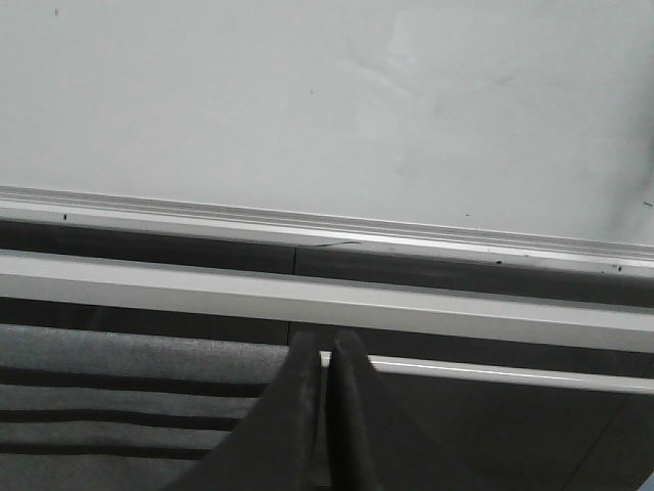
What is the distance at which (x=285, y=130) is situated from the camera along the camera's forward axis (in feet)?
0.733

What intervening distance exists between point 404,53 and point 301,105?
0.155ft

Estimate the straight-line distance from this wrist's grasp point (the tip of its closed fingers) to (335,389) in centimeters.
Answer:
2.1

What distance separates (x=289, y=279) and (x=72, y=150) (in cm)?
12.8

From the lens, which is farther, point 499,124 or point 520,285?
point 520,285

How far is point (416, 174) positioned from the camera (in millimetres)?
235

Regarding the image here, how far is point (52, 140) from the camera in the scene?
0.228 metres

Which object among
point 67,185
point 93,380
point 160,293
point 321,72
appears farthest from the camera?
point 93,380

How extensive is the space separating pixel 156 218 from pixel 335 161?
0.311ft

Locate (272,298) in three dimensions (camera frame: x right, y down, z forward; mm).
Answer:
(-31, 41, 282)

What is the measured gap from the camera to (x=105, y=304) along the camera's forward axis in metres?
0.286

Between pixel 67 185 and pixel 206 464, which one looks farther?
pixel 67 185

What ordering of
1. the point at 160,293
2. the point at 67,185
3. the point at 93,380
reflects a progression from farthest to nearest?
1. the point at 93,380
2. the point at 160,293
3. the point at 67,185

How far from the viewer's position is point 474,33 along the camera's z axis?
0.197 meters

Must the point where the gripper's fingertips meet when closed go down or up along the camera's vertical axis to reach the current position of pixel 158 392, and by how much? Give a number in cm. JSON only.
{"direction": "down", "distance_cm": 7.8}

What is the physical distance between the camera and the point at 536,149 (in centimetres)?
22.7

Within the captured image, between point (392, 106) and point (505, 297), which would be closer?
point (392, 106)

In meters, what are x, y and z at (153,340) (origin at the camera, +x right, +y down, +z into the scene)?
(-0.108, 0.071, 0.314)

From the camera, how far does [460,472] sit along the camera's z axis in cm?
6.5

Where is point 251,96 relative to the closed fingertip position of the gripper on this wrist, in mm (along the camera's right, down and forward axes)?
(-32, -88, 98)

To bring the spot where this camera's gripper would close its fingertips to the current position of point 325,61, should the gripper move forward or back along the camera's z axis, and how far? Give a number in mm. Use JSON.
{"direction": "forward", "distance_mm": 89}

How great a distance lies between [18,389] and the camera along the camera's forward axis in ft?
1.105

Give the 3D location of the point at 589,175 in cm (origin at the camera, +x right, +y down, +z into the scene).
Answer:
(12.0, -2.3, 23.4)

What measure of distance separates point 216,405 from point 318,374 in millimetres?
282

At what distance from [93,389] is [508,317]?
268 millimetres

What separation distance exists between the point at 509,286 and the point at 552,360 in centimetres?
7.5

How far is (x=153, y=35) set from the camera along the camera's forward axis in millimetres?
200
